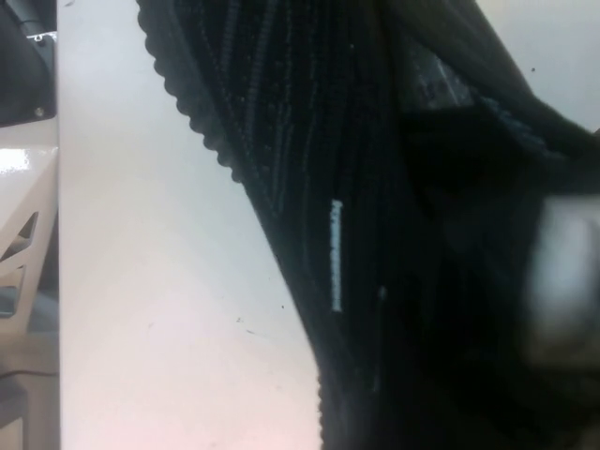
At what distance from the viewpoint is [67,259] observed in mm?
421

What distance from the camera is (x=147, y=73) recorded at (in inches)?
18.52

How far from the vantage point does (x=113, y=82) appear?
471mm

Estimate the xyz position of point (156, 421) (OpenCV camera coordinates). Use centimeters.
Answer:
(-8.9, 12.5, 37.4)

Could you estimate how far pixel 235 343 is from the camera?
0.386 metres

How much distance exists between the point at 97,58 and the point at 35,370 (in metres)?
0.258

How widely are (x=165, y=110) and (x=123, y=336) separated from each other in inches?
7.17

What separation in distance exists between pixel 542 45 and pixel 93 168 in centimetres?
36.3

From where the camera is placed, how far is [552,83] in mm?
430

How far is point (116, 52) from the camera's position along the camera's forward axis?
481mm

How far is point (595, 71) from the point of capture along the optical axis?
430mm

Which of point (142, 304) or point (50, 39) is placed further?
point (50, 39)

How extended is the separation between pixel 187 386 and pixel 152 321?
0.053 m

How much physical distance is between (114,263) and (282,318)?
13.1 cm

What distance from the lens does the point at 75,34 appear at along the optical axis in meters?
0.492

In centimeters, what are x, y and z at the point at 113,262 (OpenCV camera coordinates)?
(-13.1, 2.2, 41.6)

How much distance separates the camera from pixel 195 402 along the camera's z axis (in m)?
0.376

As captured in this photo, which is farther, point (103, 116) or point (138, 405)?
point (103, 116)

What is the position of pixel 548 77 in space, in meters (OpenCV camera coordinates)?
(0.195, -0.117, 0.432)

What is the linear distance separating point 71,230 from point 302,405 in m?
0.216
